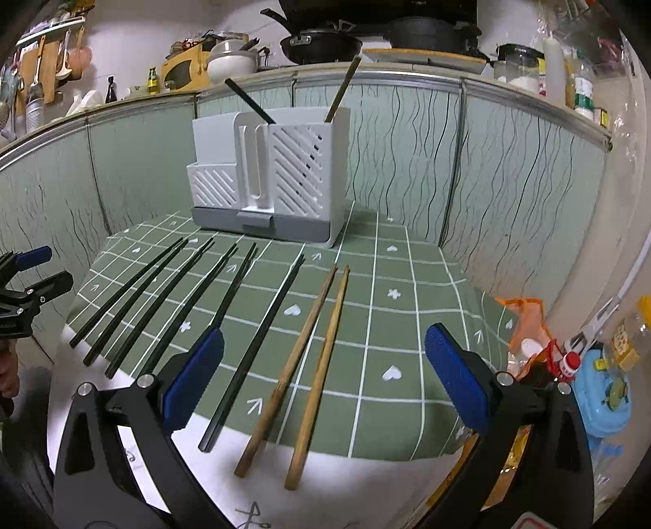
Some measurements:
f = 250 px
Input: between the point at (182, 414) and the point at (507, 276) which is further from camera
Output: point at (507, 276)
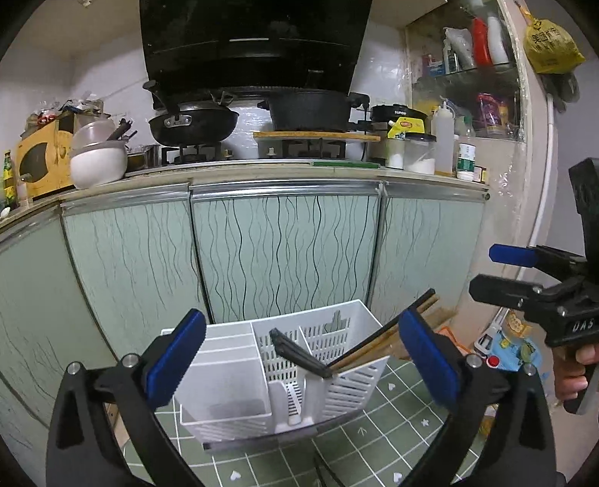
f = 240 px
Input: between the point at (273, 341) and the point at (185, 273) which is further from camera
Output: point at (185, 273)
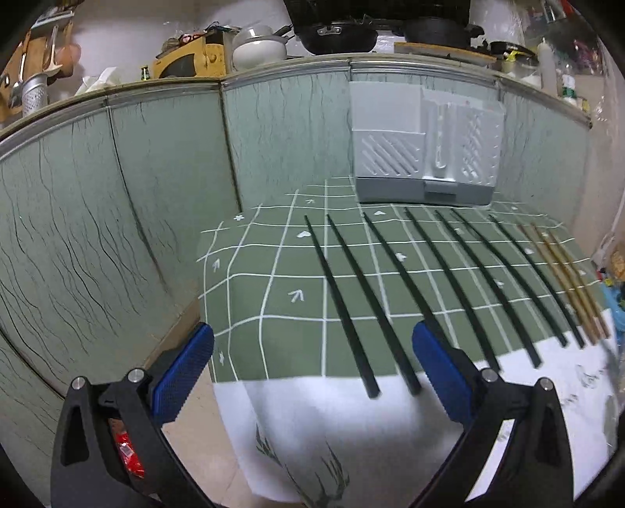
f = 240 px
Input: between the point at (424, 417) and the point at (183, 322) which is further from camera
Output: point at (183, 322)
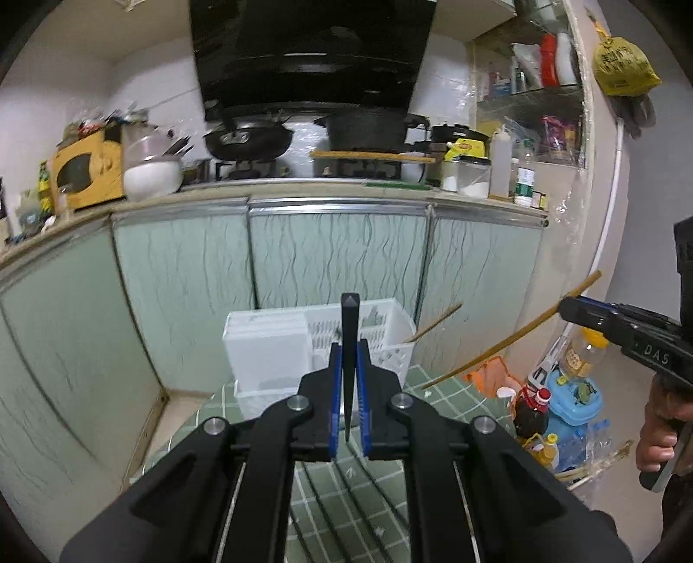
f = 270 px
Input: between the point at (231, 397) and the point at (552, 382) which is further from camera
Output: point at (552, 382)
